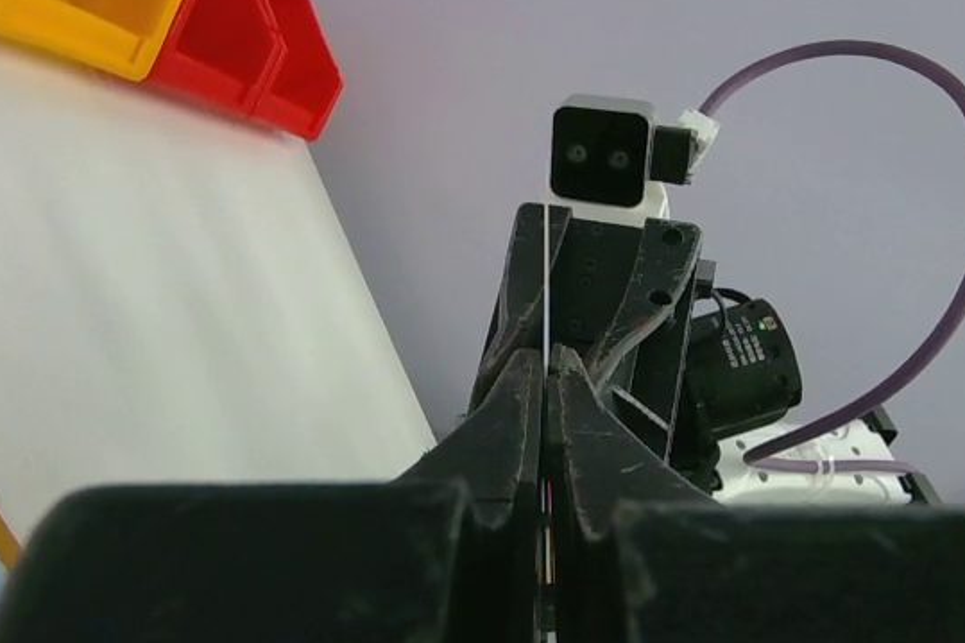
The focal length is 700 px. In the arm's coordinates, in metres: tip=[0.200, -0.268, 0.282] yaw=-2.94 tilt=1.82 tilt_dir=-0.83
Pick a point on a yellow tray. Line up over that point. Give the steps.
Yellow tray: at (97, 31)
Spot straight below the gripper: left of the image
Error right in the image: about -0.202 m (measured parallel to the ground, though from here the point appears right of the landing spot)
Error up in the image: about 0.305 m
Image right, in the arm's axes = (cos(yaw), sin(yaw)) = (cos(-2.94), sin(-2.94)) = (-0.980, -0.200)
Image up, in the arm's axes = (-sin(yaw), cos(yaw)) = (0.200, -0.980)
Move = error right * image right + error up * image up = -0.202 * (-0.980, -0.200) + 0.305 * (0.200, -0.980) = (0.259, -0.259) m
Goal = tip + move = (0.200, -0.268) + (0.259, -0.259) = (0.459, -0.527) m
Distance to move = sqrt(0.259^2 + (-0.259)^2) = 0.366 m
Already lined up (within 0.02 m)? 0.366 >= 0.02, so no
